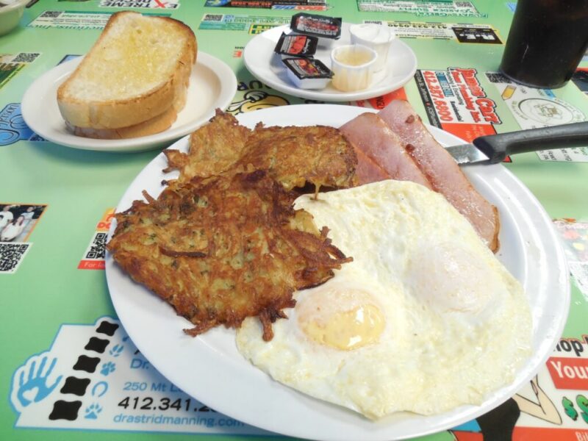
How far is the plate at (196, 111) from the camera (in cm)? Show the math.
Opposite edges: (20, 106), (234, 97)
Physical span: about 18.5 cm
Span in pixels = sqrt((234 - 20)^2 + (106 - 97)^2) = 214 px
Focal length: about 420 px
Depth = focal length * physical span / span in pixels = 420 * 18.5 / 214 = 36.3 cm
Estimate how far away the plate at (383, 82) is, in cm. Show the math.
Opposite edges: (243, 62), (417, 62)
Physical span: about 17.4 cm
Span in pixels = 417 - 243 = 174 px
Depth = focal length * physical span / span in pixels = 420 * 17.4 / 174 = 42.0 cm
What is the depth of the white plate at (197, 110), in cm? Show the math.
Opposite edges: (20, 106), (234, 96)
Physical span: about 18.5 cm
Span in pixels = sqrt((234 - 20)^2 + (106 - 96)^2) = 214 px
Depth = focal length * physical span / span in pixels = 420 * 18.5 / 214 = 36.3 cm
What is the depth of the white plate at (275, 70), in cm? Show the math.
Opposite edges: (243, 61), (417, 61)
Physical span: about 17.4 cm
Span in pixels = 417 - 243 = 174 px
Depth = focal length * physical span / span in pixels = 420 * 17.4 / 174 = 42.0 cm
